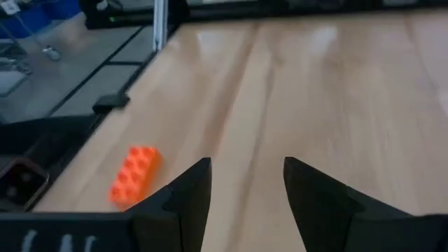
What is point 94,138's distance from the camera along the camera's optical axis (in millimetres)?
306

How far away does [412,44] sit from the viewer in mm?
311

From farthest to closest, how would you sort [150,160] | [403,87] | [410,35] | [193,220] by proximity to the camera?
[410,35], [403,87], [150,160], [193,220]

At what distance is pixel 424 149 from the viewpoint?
209 mm

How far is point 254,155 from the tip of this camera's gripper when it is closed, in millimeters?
132

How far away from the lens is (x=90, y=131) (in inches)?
12.48

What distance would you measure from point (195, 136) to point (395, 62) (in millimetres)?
278

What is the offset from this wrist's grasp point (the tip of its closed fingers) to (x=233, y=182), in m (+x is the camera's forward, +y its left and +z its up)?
(0.114, 0.002, -0.036)

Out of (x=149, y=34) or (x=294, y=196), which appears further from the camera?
(x=149, y=34)

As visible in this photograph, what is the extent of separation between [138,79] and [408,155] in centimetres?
38.1

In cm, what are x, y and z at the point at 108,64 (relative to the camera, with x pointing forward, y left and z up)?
(46.7, 24.3, 13.2)

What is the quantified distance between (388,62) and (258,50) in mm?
184

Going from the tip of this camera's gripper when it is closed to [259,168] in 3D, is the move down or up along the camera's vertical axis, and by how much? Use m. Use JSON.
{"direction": "down", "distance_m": 0.023}

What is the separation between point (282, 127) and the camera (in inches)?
10.16

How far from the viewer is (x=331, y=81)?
292mm

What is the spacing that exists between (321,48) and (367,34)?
0.077 m

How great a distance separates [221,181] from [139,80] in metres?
0.252

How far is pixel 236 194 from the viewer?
0.215 m

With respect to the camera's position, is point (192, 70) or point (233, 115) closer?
point (233, 115)

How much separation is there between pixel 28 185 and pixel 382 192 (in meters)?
0.348

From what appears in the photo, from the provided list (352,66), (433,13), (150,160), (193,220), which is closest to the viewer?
(193,220)

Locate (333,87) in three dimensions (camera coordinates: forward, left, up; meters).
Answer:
(0.285, -0.137, 0.051)

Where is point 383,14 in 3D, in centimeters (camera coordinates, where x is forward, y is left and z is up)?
(37.9, -26.9, 19.1)

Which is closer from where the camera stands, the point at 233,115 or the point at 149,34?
the point at 233,115

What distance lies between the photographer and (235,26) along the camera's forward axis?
1.497ft

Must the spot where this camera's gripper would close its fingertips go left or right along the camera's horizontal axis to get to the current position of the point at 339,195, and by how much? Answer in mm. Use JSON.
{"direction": "right", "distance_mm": 23}

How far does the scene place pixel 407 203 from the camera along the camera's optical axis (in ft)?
0.596
